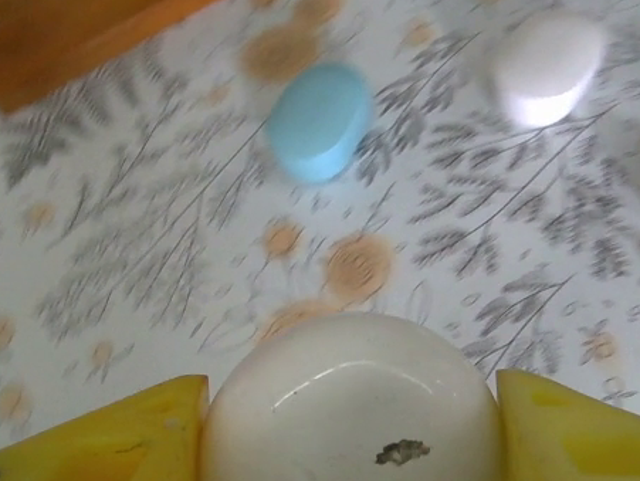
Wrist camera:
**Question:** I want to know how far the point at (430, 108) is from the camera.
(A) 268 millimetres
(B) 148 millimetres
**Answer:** (A)

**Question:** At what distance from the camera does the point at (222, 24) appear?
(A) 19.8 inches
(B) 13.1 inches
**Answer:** (B)

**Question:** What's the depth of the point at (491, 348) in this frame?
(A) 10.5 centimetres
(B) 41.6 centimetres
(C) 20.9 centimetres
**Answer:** (C)

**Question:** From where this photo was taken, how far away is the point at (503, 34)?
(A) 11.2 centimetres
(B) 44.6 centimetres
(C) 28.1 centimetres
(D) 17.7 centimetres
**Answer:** (C)

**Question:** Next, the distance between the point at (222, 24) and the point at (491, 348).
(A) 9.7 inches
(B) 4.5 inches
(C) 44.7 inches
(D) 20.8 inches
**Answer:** (A)

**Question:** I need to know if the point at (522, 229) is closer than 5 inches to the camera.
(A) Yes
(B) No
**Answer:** (B)

